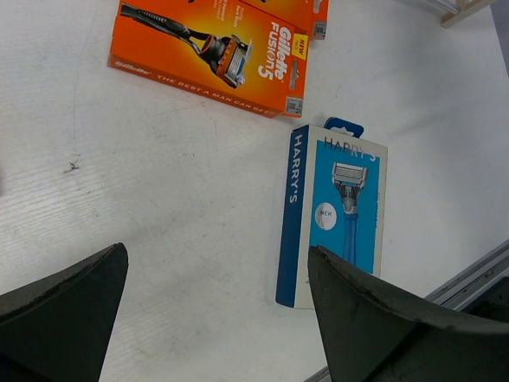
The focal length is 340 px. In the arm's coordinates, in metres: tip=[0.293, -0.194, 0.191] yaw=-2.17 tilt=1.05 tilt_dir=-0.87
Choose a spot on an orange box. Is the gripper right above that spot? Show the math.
Orange box: at (210, 51)
Spot straight below the gripper: (145, 249)
Gap right in the picture ≈ 0.048 m
Gap up in the picture ≈ 0.184 m
Picture right, in the arm's axes = (cos(yaw), sin(yaw)) = (cos(-2.17), sin(-2.17)) = (-0.564, -0.826)
Picture up, in the arm's axes = (-sin(yaw), cos(yaw)) = (0.826, -0.564)
Move = gap right · picture right + gap up · picture up = 0.048 · (-0.564, -0.826) + 0.184 · (0.826, -0.564) = (0.125, -0.143) m
Target = tip + move = (0.293, -0.194) + (0.125, -0.143) = (0.418, -0.337) m
Distance to move = √(0.125² + (-0.143)²) = 0.190 m
Lined up (within 0.02 m)? 0.190 ≥ 0.02, so no
